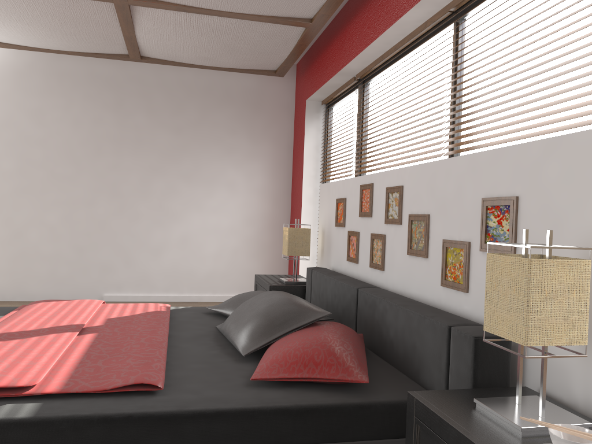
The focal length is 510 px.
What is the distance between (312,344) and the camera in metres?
1.94

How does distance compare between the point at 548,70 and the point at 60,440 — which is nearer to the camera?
the point at 60,440

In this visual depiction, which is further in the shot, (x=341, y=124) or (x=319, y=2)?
(x=341, y=124)

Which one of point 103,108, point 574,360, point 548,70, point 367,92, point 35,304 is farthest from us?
point 103,108

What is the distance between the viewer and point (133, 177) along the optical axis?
5236 mm

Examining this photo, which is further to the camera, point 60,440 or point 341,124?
point 341,124

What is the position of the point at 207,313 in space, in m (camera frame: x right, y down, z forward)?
(-0.55, 0.56, 3.18)

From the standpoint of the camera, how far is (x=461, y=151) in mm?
2589

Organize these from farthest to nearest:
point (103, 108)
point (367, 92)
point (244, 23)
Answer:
1. point (103, 108)
2. point (367, 92)
3. point (244, 23)

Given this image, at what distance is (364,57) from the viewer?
3710 mm

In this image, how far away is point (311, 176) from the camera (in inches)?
203

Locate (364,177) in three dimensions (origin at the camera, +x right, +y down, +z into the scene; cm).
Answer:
(42, -27, 316)

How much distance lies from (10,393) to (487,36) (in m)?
2.52

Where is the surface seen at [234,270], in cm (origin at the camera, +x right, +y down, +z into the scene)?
(-66, 52, 549)

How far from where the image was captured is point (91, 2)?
142 inches

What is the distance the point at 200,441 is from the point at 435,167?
1.49 m

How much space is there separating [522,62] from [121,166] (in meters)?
4.07

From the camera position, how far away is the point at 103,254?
518 cm

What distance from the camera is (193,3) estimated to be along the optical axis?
11.5 feet

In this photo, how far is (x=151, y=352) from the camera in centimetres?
206

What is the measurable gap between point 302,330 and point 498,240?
874 millimetres

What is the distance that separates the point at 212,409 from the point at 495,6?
222 cm

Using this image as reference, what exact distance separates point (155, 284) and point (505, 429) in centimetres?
451
